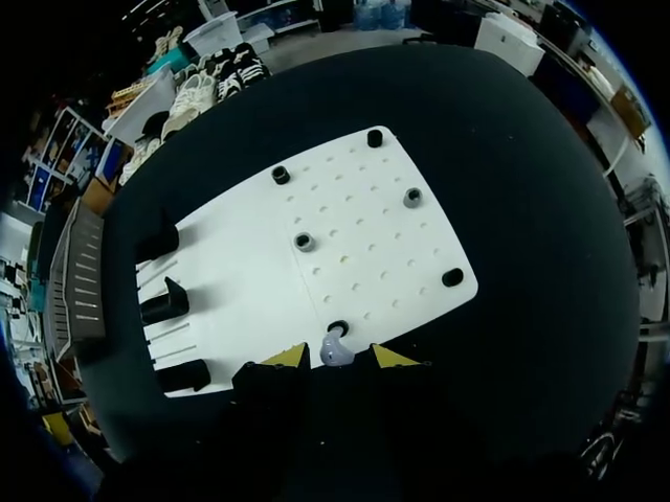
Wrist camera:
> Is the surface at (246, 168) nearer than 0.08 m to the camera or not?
No.
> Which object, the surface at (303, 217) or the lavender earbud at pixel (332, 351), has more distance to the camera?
The surface at (303, 217).
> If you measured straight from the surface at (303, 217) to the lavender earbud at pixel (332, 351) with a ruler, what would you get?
0.096 m.
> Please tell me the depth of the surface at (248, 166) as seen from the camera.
0.182 m.
